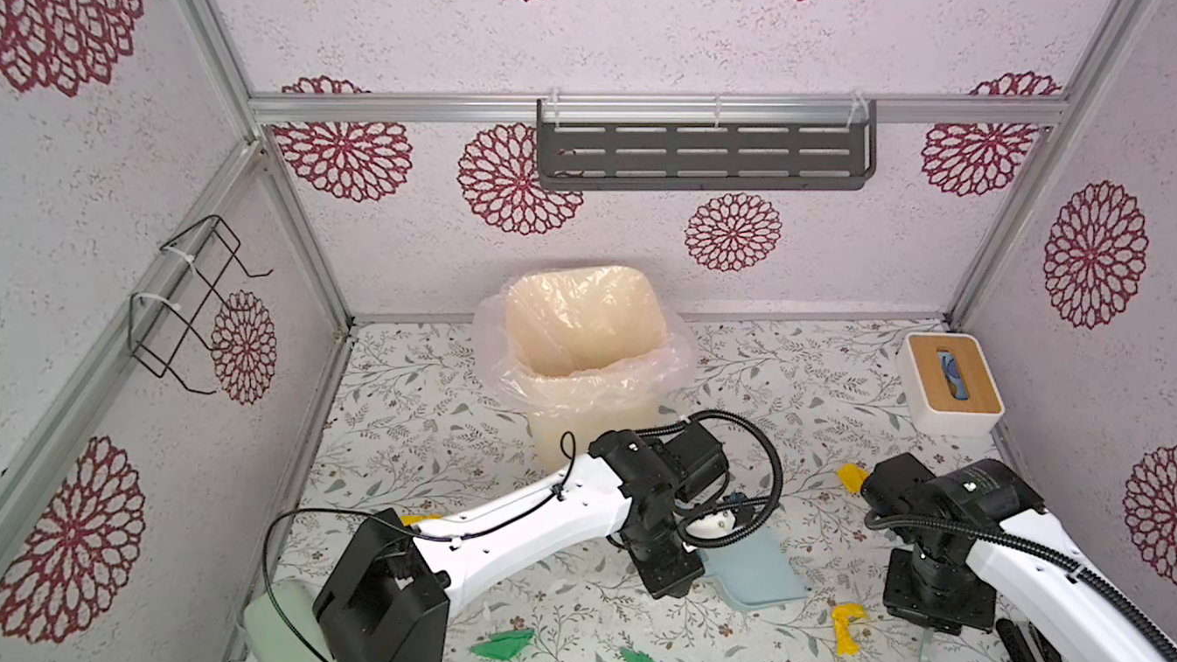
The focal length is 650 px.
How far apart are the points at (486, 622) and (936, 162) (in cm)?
97.5
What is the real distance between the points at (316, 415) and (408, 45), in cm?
63.1
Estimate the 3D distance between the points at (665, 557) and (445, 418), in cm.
54.2
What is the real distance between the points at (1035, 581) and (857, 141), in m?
0.680
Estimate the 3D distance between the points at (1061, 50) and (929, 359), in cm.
48.2
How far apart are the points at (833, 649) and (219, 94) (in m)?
1.120
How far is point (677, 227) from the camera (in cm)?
114.1
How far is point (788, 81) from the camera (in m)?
0.935
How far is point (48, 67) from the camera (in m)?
0.630
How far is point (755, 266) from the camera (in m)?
1.202
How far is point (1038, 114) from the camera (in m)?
0.953
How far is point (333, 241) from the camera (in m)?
1.142
